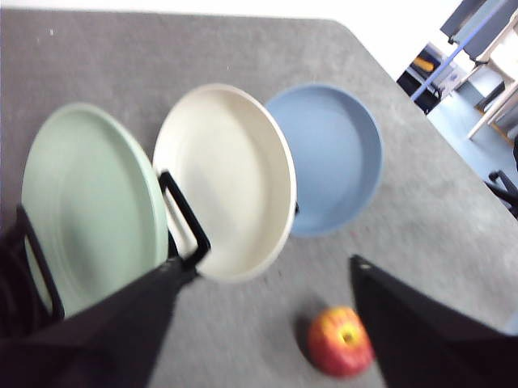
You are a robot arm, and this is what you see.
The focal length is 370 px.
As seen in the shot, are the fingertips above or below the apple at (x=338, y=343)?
above
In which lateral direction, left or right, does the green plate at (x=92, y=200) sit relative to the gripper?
left
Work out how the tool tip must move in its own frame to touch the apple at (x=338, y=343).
right: 8.0 cm, down: 22.0 cm, forward: 20.4 cm
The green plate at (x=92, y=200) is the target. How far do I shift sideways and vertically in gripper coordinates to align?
left: 15.9 cm, down: 5.2 cm
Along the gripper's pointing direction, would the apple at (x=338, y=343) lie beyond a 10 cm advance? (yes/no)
yes
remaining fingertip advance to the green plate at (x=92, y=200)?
20.2 cm
